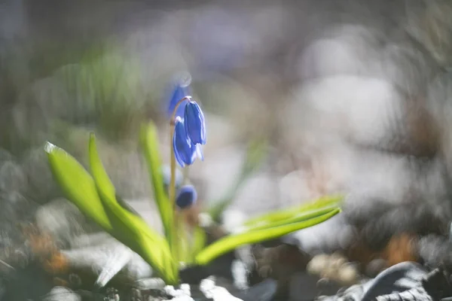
(1) In this picture, how far from the camera is the drooping blue bloom at 184,145? Say it as you would aloud.
Solution: Twenty-five centimetres
(2) In this picture, how far from the camera is the spot at pixel 297,196? Say it as you would aloud.
Solution: Thirty-seven centimetres
(3) In this picture, how far from the camera is the green leaf at 131,223? Say it as you would aloud.
Solution: Twenty-five centimetres
(4) In this picture, how far from the camera is the green stem at 172,186? Say it as you would aloud.
Solution: Twenty-six centimetres
(5) In this picture, how far from the camera is the spot at pixel 434,34? Say it as you would aloud.
Solution: Thirty-eight centimetres
(6) In this picture, how far from the camera is the spot at pixel 99,197? Say it as you would aloud.
Solution: Twenty-four centimetres
(7) How far away does the spot at pixel 80,241 sit from the point where this was shot? Say it as you would aloud.
Solution: Twenty-nine centimetres
(8) Determine the distance from the green stem at 172,186 to the green leaf at 131,223. Say it as you would aloud.
Solution: Two centimetres
